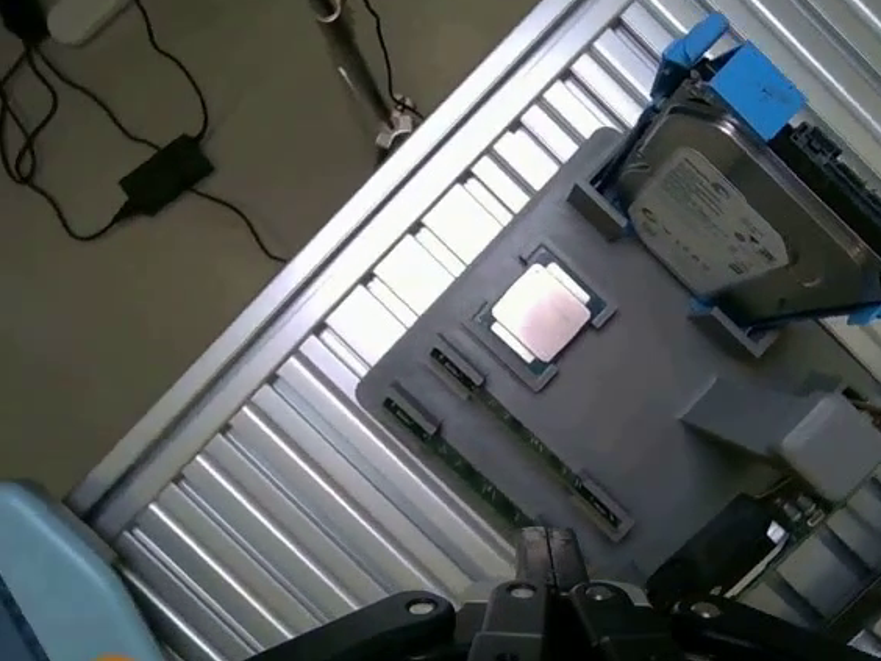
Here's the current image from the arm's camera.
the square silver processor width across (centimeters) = 4.2
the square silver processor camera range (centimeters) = 32.5
